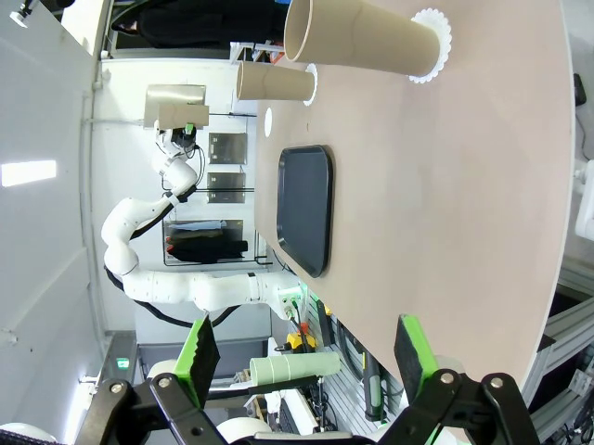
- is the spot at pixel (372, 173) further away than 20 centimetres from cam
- Yes.
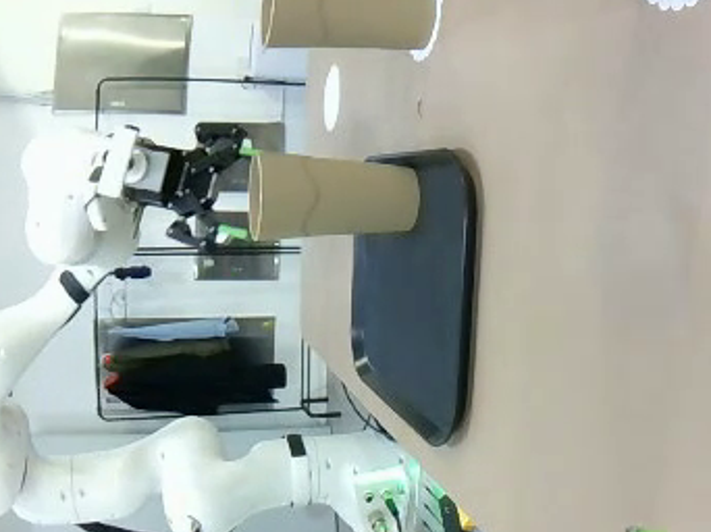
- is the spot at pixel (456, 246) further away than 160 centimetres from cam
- No.
